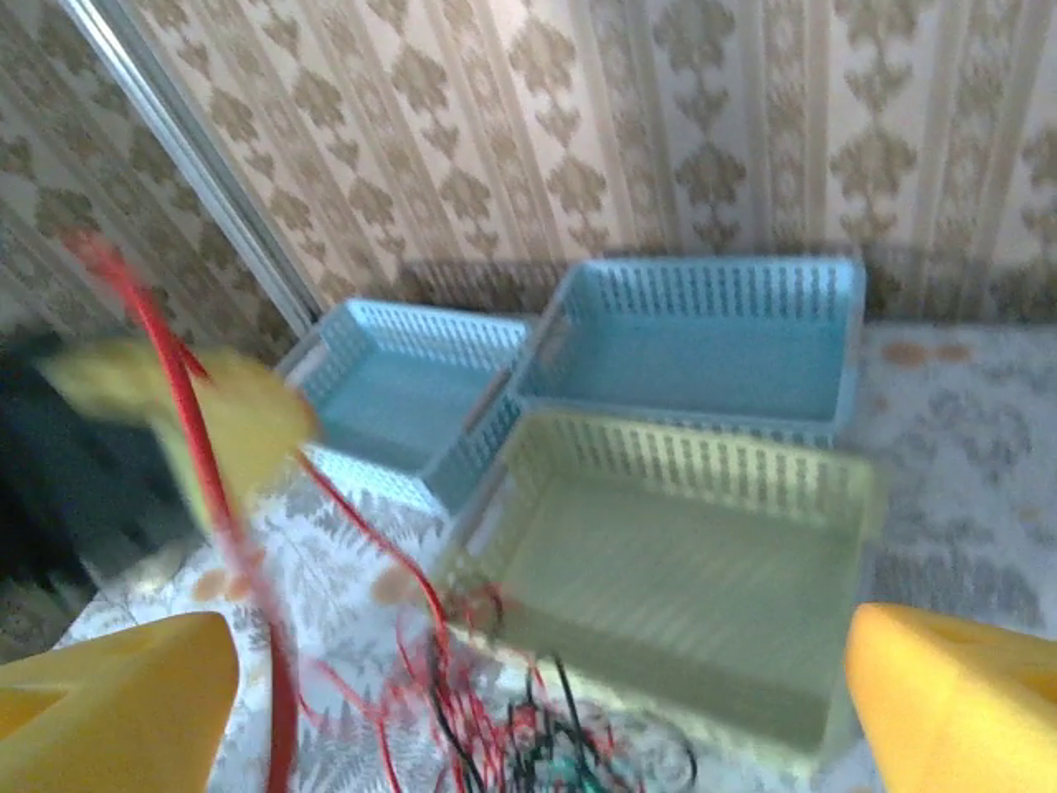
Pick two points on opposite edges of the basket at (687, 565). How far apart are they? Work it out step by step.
Physical span ≈ 21.3 cm
Edge pixels: (635, 709), (686, 427)
Span in pixels = √((686 - 635)² + (709 - 427)²) = 287 px
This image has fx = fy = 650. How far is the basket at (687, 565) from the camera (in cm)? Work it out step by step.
Depth = focal length × physical span / span in pixels = 650 × 21.3 / 287 = 48.2 cm
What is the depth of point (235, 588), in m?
0.65
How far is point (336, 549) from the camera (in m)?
0.65
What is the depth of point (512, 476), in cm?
56.6
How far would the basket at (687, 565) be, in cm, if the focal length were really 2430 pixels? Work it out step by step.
Depth = focal length × physical span / span in pixels = 2430 × 21.3 / 287 = 180.3 cm
